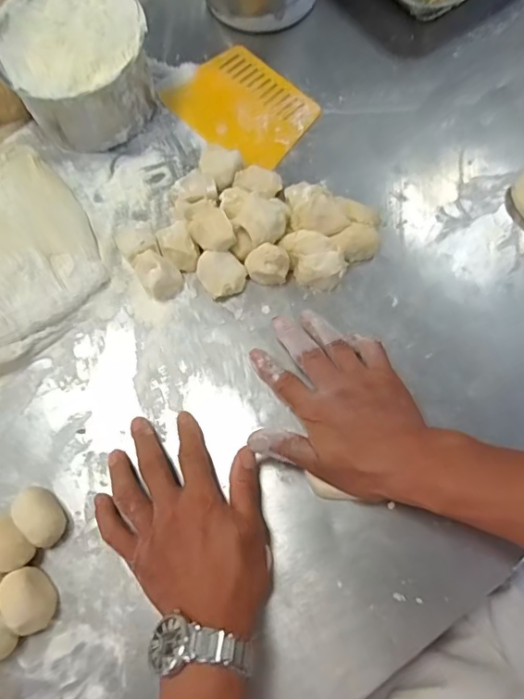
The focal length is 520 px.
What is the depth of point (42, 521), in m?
0.432
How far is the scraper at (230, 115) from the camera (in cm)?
59.1
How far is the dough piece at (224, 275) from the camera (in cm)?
51.1
